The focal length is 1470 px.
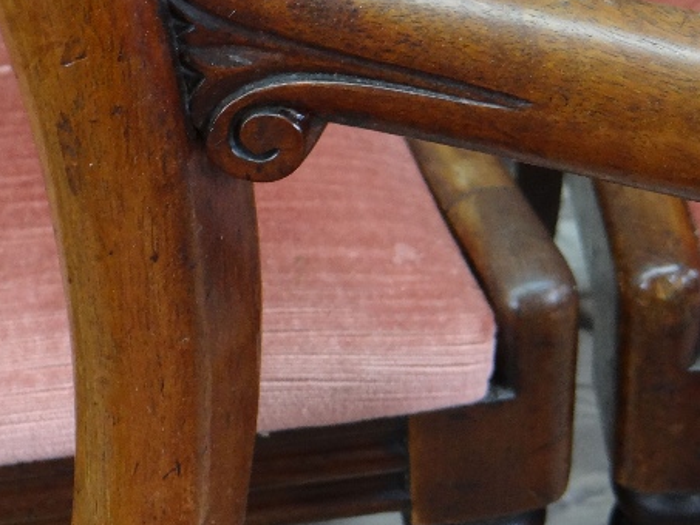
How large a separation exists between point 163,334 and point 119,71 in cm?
8

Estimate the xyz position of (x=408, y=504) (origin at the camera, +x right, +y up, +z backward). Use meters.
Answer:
(0.03, -0.11, -0.66)

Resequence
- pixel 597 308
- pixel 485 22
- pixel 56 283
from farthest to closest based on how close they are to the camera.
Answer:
pixel 597 308 → pixel 56 283 → pixel 485 22

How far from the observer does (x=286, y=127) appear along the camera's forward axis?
39 cm

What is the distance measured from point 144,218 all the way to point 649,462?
0.35 m

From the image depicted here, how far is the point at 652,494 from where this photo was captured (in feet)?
2.27

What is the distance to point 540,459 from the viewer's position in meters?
0.64

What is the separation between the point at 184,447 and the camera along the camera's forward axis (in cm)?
43

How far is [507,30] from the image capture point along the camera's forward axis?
14.6 inches

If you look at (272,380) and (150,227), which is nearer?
(150,227)

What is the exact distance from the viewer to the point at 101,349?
16.4 inches

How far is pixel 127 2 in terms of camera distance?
1.18 ft

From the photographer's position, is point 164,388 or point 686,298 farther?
point 686,298

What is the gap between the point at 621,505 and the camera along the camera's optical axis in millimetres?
729

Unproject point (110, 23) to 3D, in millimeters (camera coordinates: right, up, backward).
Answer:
(-59, 59, -360)

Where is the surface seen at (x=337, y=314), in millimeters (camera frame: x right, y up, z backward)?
(-5, -21, -590)

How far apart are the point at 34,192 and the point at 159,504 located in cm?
21

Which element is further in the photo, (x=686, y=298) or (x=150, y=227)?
(x=686, y=298)

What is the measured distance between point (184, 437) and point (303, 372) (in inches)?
6.2

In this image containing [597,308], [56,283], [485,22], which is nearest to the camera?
[485,22]

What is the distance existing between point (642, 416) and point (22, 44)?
38cm

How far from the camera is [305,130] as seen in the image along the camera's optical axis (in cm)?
39

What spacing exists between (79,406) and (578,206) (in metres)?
0.38
